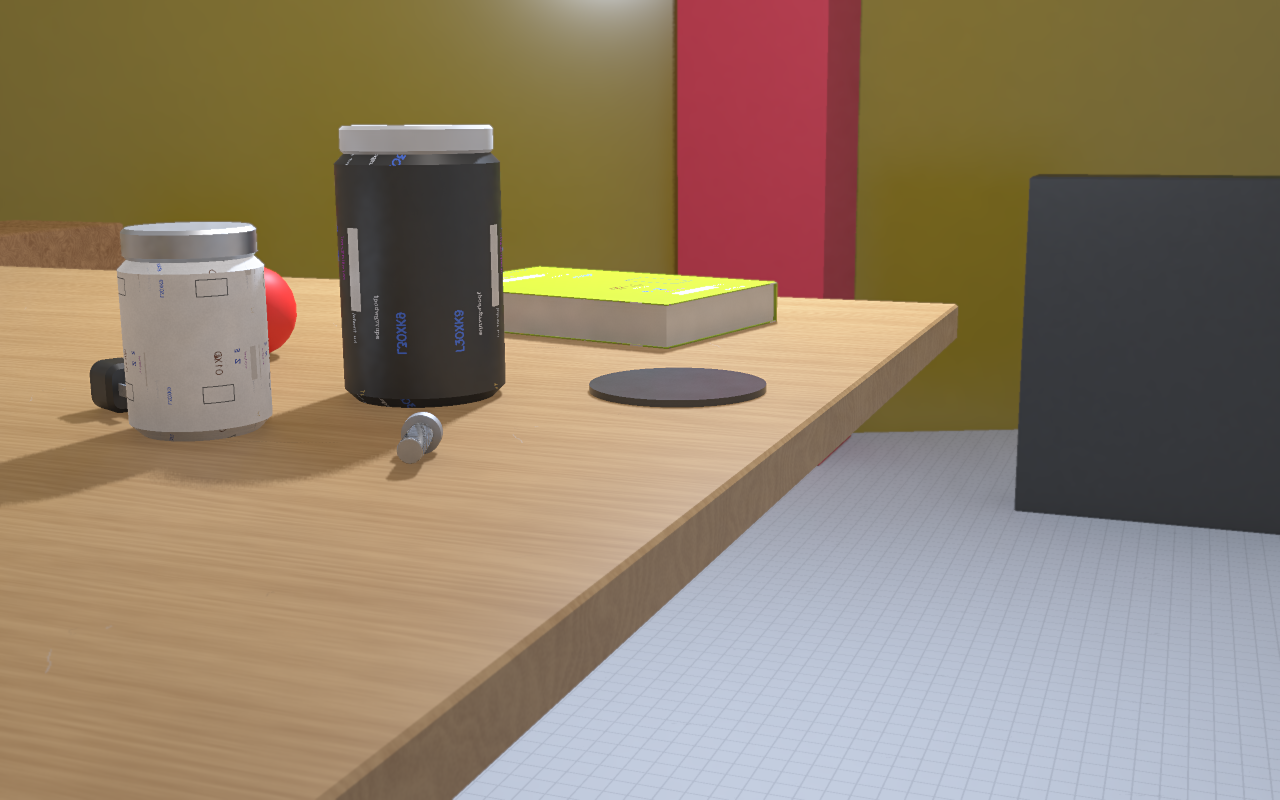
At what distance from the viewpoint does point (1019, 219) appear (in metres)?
3.642

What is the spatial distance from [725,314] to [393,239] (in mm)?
334

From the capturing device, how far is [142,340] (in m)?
0.667

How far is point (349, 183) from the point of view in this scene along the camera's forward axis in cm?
73.7

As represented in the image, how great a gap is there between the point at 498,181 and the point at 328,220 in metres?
2.883

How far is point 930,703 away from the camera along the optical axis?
6.570 ft

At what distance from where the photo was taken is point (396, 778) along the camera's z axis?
34.9 cm

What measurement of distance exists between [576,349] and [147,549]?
0.465m

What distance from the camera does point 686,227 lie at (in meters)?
3.383

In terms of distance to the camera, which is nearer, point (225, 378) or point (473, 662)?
point (473, 662)

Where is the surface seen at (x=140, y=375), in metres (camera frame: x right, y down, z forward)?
(-0.239, -0.012, 0.672)

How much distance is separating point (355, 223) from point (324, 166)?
2.888 metres

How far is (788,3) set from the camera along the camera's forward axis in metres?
3.195

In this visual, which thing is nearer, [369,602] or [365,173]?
[369,602]

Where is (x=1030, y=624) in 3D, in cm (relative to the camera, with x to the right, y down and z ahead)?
(64.3, 37.0, 231.1)

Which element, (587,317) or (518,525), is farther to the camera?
(587,317)

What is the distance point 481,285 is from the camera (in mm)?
754
